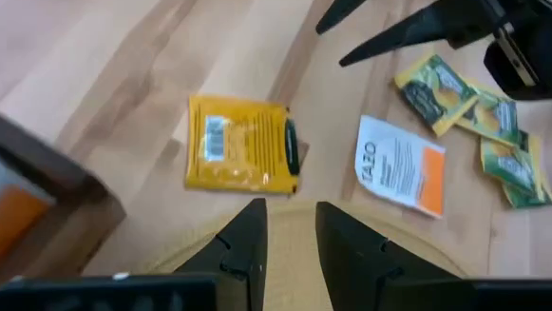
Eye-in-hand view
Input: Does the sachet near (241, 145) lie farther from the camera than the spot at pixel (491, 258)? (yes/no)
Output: No.
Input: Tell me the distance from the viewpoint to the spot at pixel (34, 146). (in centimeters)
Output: 10.7 centimeters.
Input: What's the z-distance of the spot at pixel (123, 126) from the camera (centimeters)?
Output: 18.5 centimeters.
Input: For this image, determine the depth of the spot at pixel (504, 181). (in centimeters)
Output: 27.8 centimeters.
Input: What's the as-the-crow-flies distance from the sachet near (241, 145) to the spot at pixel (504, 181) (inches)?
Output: 9.5 inches.
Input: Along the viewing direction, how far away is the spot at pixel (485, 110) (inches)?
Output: 12.0 inches.
